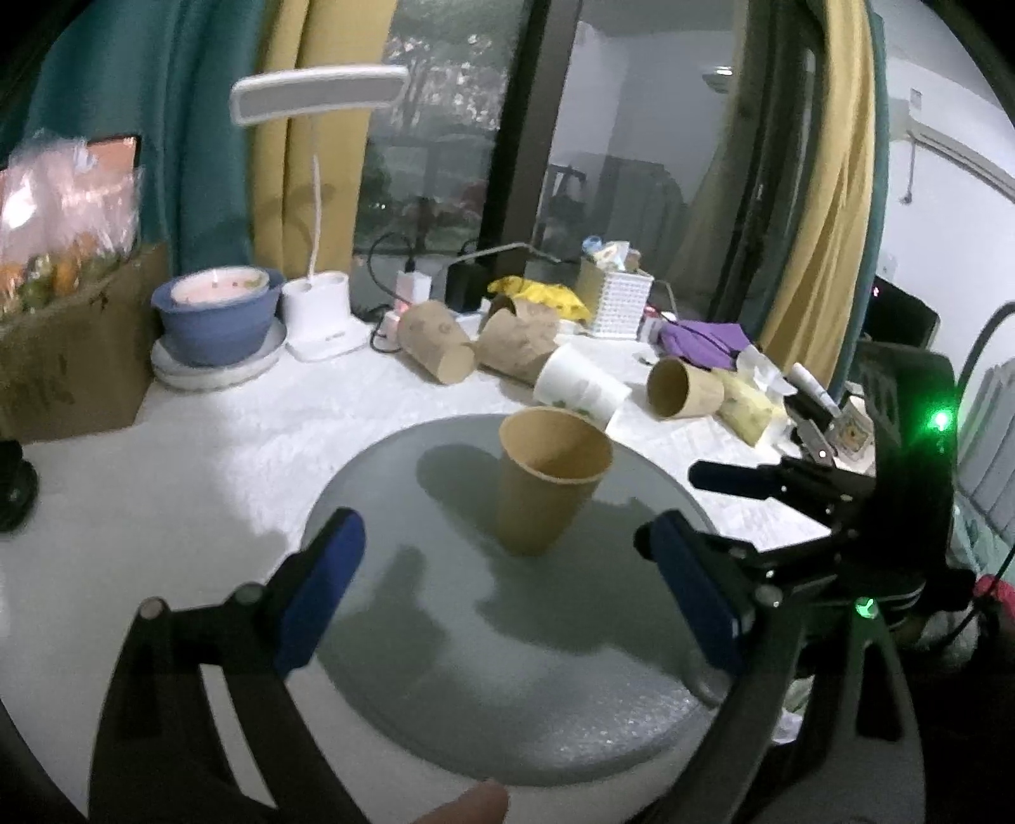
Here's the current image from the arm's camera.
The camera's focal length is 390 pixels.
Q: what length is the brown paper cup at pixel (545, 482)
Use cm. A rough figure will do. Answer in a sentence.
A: The estimated length of the brown paper cup at pixel (545, 482) is 9 cm.
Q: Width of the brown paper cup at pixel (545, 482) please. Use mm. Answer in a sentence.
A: The true width of the brown paper cup at pixel (545, 482) is 55 mm.
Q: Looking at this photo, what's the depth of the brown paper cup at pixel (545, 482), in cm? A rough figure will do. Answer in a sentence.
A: The range from the camera to the brown paper cup at pixel (545, 482) is 20 cm.
